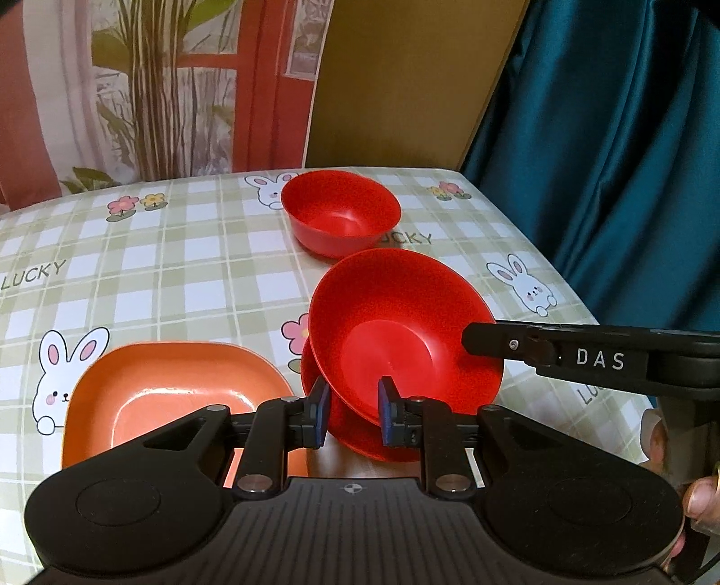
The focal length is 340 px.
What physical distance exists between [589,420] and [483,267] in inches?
7.79

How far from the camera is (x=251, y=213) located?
1.076ft

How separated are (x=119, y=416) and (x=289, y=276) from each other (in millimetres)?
175

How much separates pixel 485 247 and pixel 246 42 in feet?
1.236

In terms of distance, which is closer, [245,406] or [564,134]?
[245,406]

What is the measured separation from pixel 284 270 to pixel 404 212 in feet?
0.601

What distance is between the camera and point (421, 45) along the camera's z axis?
0.341m

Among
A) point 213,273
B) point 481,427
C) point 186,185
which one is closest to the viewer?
point 481,427

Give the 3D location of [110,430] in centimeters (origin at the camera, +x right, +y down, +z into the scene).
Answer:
(-14.8, 7.4, 15.0)

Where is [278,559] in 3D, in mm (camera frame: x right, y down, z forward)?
(-12, 39, 40)

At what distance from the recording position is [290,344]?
23.5cm

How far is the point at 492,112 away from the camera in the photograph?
46.7 centimetres

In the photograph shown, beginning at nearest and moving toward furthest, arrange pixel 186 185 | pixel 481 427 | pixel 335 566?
pixel 335 566 < pixel 481 427 < pixel 186 185

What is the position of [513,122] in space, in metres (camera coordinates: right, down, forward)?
(0.247, -0.292, 0.437)

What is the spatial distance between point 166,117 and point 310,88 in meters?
0.181

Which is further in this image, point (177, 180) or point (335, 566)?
point (177, 180)

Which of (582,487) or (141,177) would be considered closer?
(582,487)

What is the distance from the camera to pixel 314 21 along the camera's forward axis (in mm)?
282

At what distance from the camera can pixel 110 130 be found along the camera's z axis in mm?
278

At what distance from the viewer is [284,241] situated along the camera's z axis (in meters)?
0.308

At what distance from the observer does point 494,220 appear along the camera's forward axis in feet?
1.484

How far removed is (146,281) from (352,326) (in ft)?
0.579

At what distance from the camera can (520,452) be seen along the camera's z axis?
0.065 m
